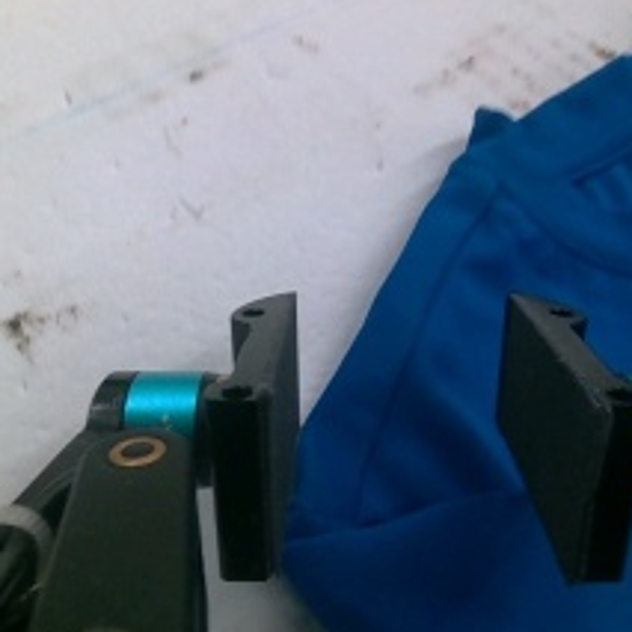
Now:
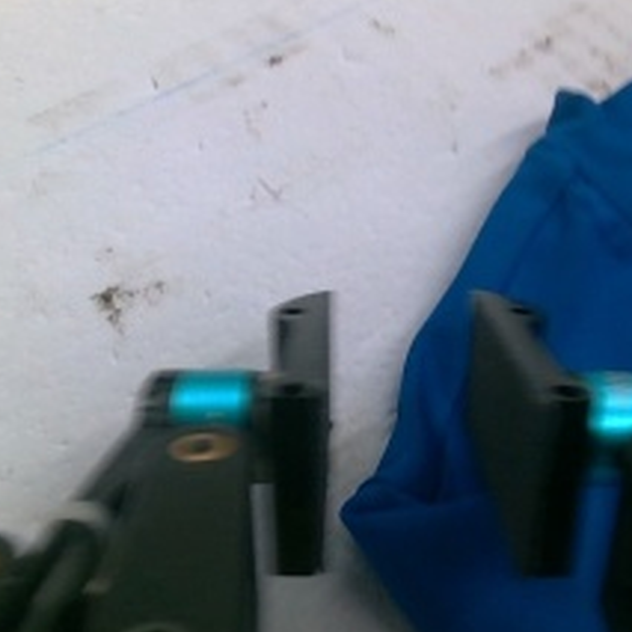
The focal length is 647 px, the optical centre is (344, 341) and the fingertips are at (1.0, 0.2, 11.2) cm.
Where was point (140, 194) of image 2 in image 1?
[52, 214]
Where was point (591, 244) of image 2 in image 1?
[515, 260]
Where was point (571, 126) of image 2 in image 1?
[492, 143]
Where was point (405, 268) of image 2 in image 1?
[330, 287]
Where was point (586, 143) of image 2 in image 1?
[507, 161]
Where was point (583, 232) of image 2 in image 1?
[506, 249]
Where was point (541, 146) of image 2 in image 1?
[464, 164]
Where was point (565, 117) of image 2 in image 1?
[485, 134]
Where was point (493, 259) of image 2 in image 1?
[417, 277]
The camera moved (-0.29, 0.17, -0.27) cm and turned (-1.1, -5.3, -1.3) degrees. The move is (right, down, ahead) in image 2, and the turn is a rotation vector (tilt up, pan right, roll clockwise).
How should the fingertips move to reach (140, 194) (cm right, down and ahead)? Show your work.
Same point in image 1: (52, 214)
Lens distortion: small, but the shift is too small to rely on once the turn is undone
Depth ~ 13.4 cm
Right of the camera = (x - centre x) * depth / focal length = (140 - 344) * 13.4 / 647 = -4.2 cm
Down from the camera = (y - centre y) * depth / focal length = (194 - 341) * 13.4 / 647 = -3.0 cm
From the fingertips = (right, down, depth) - fingertips = (-4.2, -3.0, 13.4) - (1.0, 0.2, 11.2) = (-5.2, -3.2, 2.2) cm
If I closed now, would that point be between the fingertips? no
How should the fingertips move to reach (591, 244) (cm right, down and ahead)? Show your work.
Same point in image 1: (515, 260)
Lens distortion: small
Without the rotation = (515, 260) rotated by (1.1, 5.3, 1.3) degrees = (583, 249)
Disparity in x = 583 - 591 = -8 px, too small to triangulate
Depth ~ 13.4 cm
Right of the camera = (x - centre x) * depth / focal length = (591 - 344) * 13.4 / 647 = 5.1 cm
Down from the camera = (y - centre y) * depth / focal length = (244 - 341) * 13.4 / 647 = -2.0 cm
From the fingertips = (right, down, depth) - fingertips = (5.1, -2.0, 13.4) - (1.0, 0.2, 11.2) = (4.1, -2.2, 2.2) cm
If I closed now, would that point be between the fingertips? no
